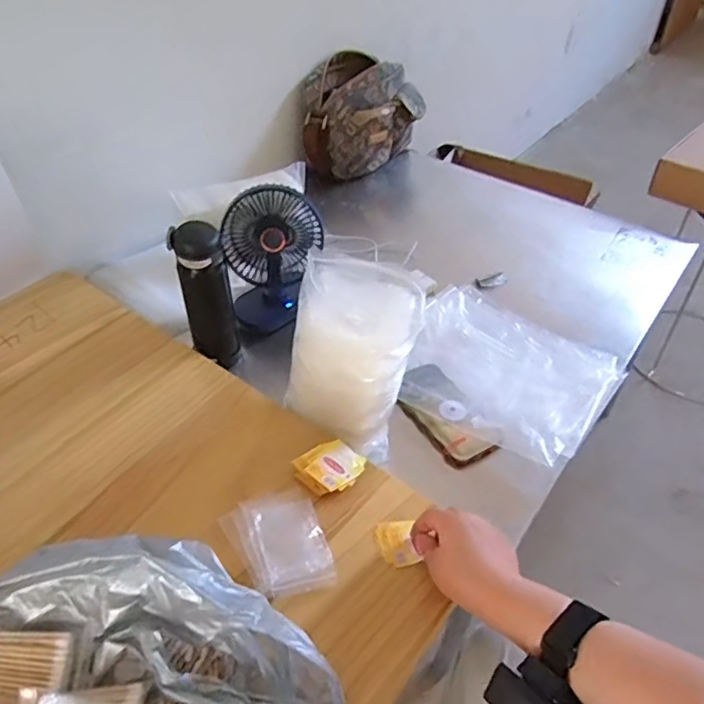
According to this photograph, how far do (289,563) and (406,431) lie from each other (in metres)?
0.28

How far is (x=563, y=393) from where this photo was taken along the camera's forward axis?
2.759 ft

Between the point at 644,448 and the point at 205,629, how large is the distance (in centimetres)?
119.3

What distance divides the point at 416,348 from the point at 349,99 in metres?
0.60

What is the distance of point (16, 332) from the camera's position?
0.85 meters

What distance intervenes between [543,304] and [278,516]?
927mm

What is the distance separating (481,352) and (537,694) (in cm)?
52.7

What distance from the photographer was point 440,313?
35.84 inches

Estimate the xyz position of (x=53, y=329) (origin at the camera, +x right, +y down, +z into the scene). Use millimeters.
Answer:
(-428, -32, 858)

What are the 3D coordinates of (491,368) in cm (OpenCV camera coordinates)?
(20.7, 2.4, 88.5)

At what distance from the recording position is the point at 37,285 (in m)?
0.93

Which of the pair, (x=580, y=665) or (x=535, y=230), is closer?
(x=580, y=665)

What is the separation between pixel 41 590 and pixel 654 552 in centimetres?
112.7

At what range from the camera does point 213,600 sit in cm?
47.9

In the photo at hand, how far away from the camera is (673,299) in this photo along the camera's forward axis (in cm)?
161.1

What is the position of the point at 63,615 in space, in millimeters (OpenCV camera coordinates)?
(-238, 217, 492)

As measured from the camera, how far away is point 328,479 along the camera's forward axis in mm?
658

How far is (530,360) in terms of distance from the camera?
895mm

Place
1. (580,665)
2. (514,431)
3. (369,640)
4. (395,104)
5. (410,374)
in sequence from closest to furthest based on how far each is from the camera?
1. (580,665)
2. (369,640)
3. (514,431)
4. (410,374)
5. (395,104)

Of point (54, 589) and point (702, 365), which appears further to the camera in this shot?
point (702, 365)

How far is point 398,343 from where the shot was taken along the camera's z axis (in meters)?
0.64

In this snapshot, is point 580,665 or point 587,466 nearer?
point 580,665

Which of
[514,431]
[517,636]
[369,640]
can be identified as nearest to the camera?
[517,636]
